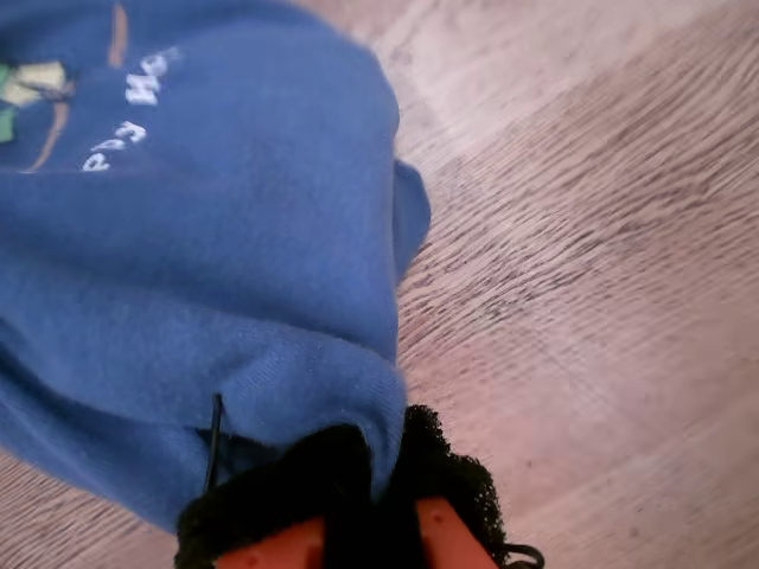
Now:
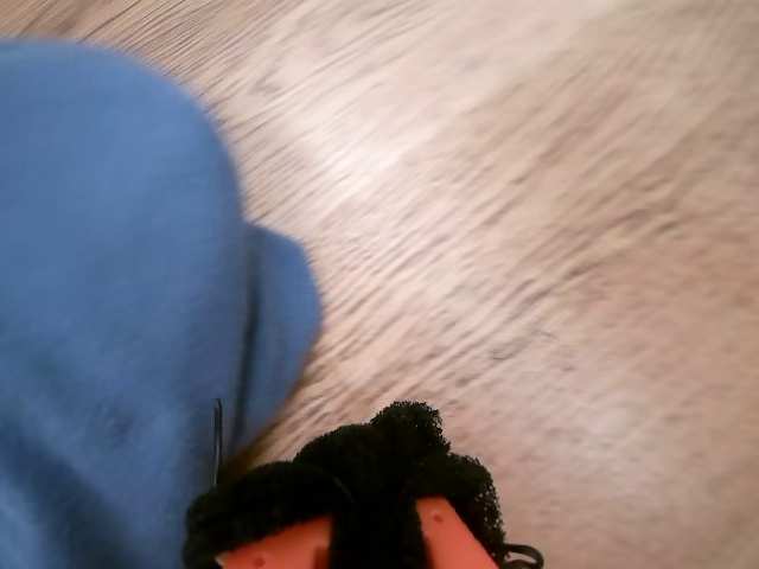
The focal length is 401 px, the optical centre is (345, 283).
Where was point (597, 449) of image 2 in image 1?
[616, 352]
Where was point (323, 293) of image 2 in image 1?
[436, 223]
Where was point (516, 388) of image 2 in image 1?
[567, 305]
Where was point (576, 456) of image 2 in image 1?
[602, 355]
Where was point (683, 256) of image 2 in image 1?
[705, 226]
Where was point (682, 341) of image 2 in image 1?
[691, 286]
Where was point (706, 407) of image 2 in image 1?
[698, 332]
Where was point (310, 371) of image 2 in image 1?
[421, 277]
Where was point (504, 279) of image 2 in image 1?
[572, 228]
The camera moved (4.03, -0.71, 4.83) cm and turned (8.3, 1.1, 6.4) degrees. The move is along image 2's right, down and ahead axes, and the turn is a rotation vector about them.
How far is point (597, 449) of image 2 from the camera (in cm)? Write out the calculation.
In image 1: (616, 352)
Lens distortion: small
With the camera's turn undone = (616, 352) rotated by (-8.3, -1.1, -6.4) degrees = (622, 381)
Disparity in y = 381 - 449 = -68 px
Pixels from centre = 381 - 283 = 98 px
Depth = (focal length * move down - pixels from centre * move ahead) / disparity = (401 * (-0.71) - 98 * 4.83) / (-68) = (-284.71 - 473.34) / (-68) = -758.05 / (-68) = 11.1 cm
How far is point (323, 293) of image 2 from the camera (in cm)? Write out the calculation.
In image 1: (436, 223)
Lens distortion: small
With the camera's turn undone = (436, 223) rotated by (-8.3, -1.1, -6.4) degrees = (423, 272)
Disparity in x = 423 - 323 = 100 px
Pixels from centre = 423 - 345 = 78 px
Depth = (focal length * move right - pixels from centre * move ahead) / disparity = (401 * 4.03 - 78 * 4.83) / 100 = (1616.03 - 376.74) / 100 = 1239.29 / 100 = 12.4 cm
